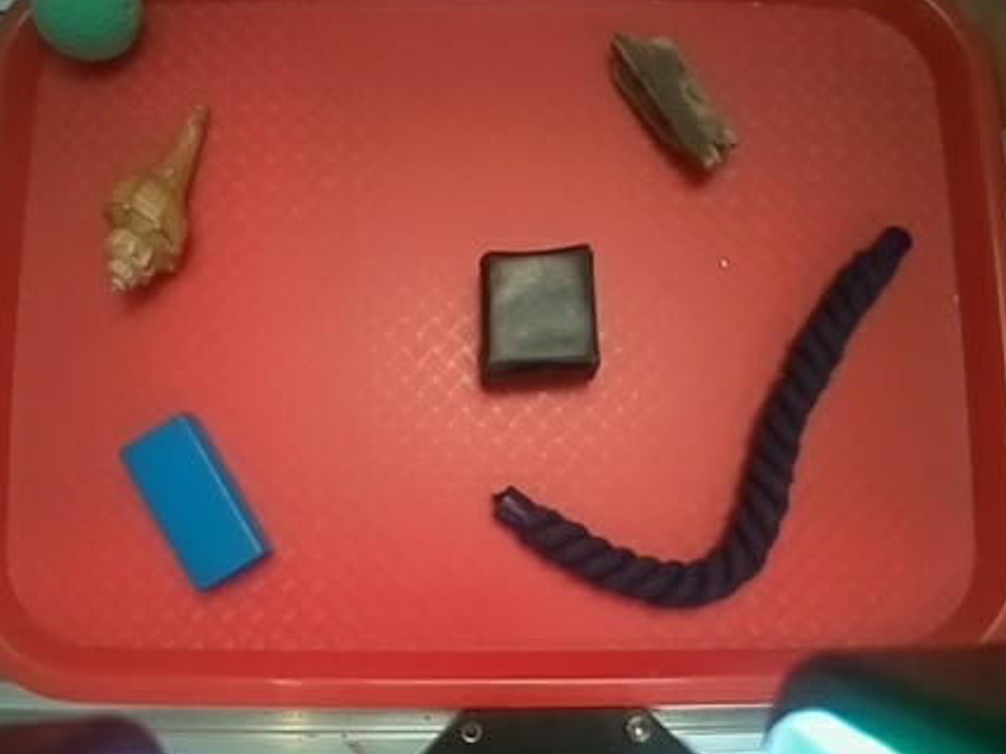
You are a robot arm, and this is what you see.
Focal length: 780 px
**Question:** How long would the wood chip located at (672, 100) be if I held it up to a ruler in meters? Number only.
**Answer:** 0.066

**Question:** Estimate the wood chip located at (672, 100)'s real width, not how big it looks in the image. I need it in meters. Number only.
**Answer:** 0.025

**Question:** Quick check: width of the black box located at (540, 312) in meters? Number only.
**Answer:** 0.042

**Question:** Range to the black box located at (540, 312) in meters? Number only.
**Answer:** 0.292

